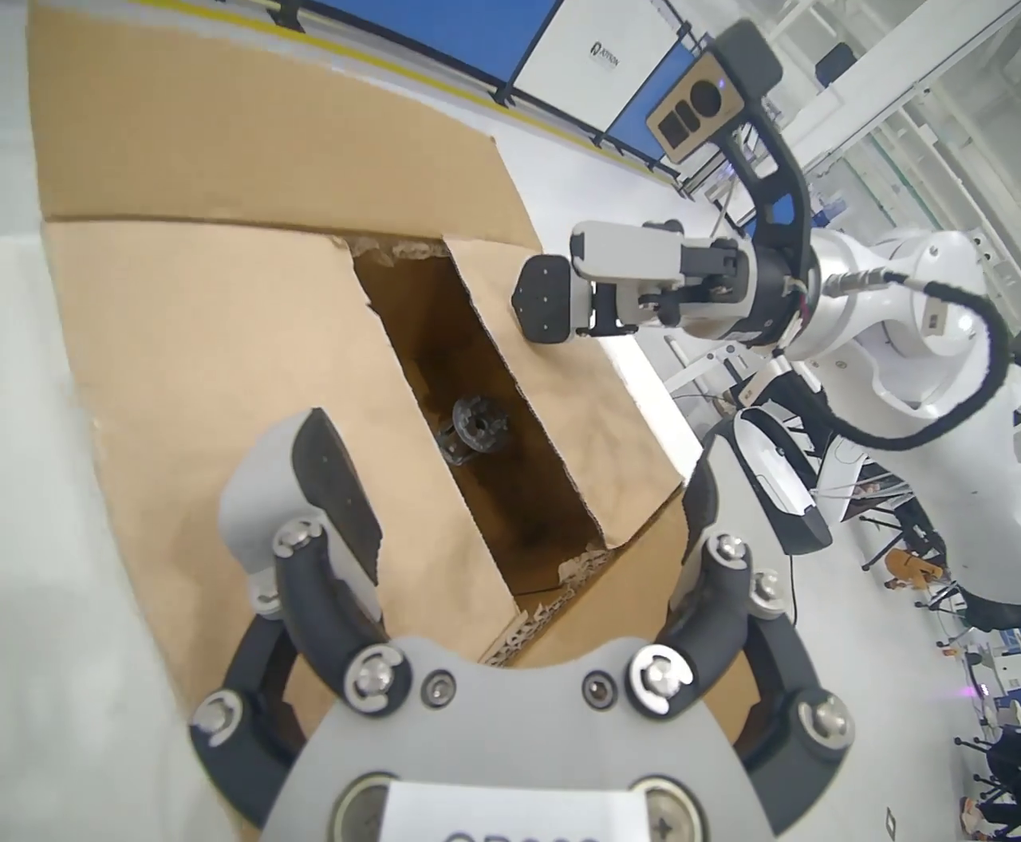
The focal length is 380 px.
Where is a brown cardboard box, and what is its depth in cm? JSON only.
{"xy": [228, 293], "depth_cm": 15.3}
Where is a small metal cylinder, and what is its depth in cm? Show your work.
Position in the image: (476, 428)
Endpoints: (461, 399), (481, 454)
Size in pixels = √((481 - 461)² + (454 - 399)²) = 59 px
Actual size ≈ 5.2 cm
Depth = focal length × actual size / size in pixels = 380 × 5.2 / 59 = 33.5 cm
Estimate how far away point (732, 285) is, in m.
0.180
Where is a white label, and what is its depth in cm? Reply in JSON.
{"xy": [419, 811], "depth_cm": 4.7}
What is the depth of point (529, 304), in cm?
25.8
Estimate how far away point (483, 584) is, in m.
0.177
